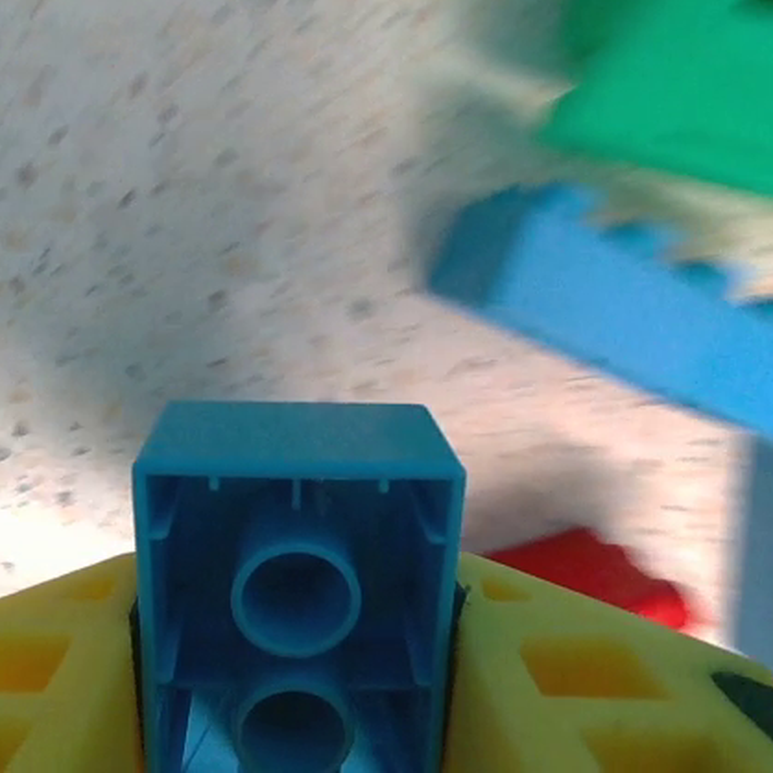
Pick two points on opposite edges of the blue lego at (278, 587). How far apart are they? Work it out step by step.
Real size ≈ 3.3 cm
Edge pixels: (139, 587), (454, 587)
Size in pixels = 454 − 139 = 315 px
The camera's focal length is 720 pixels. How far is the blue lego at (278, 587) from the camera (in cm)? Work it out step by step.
Depth = focal length × real size / size in pixels = 720 × 3.3 / 315 = 7.5 cm
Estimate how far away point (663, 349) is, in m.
0.118
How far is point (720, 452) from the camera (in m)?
0.158
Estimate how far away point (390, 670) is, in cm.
8.0
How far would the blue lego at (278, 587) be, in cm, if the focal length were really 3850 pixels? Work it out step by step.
Depth = focal length × real size / size in pixels = 3850 × 3.3 / 315 = 40.3 cm
